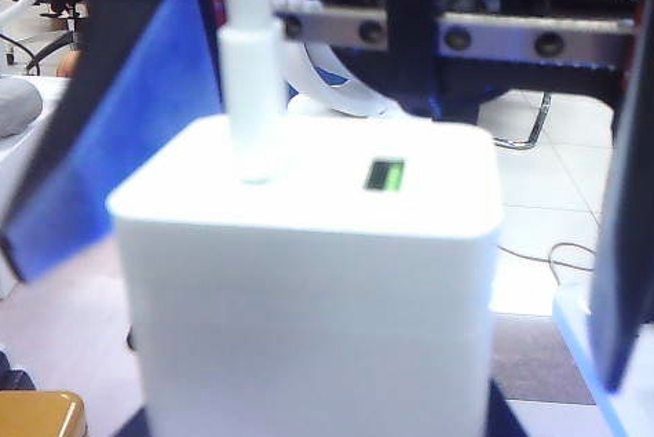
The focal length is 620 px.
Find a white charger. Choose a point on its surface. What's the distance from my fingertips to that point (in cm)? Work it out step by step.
Where the fingertips would meet: pixel (326, 387), depth ≈ 9.5 cm
White charger: pixel (309, 287), depth ≈ 6.6 cm
Forward = object depth - fingertip depth = 6.6 - 9.5 = -2.9 cm
Right of the fingertips ≈ 0.1 cm
Down from the fingertips ≈ -2.2 cm
Total distance = sqrt(forward^2 + right^2 + down^2) = sqrt((-2.9)^2 + 0.1^2 + (-2.2)^2) = 3.6 cm
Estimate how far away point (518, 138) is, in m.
2.94
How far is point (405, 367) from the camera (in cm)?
6.9
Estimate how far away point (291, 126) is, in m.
0.09
